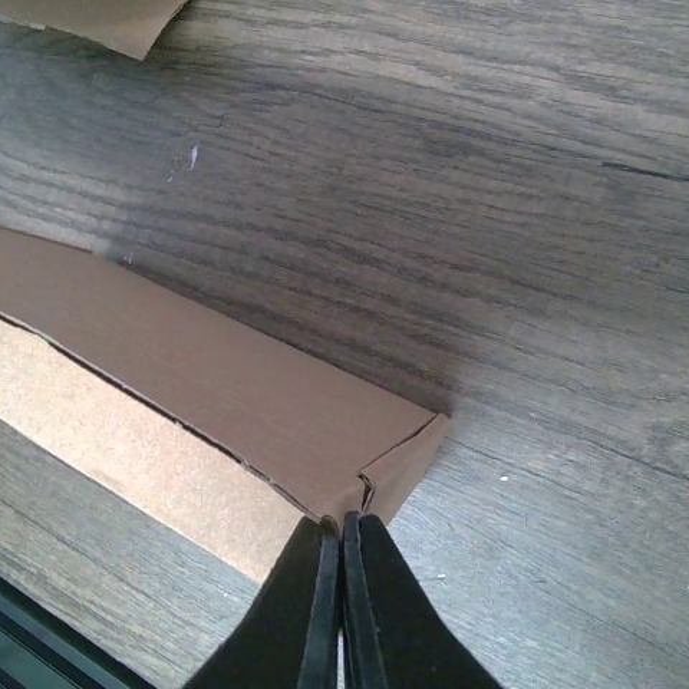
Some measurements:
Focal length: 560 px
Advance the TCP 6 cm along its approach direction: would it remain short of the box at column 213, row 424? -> no
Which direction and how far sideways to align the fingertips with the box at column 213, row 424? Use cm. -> 2.7 to the left
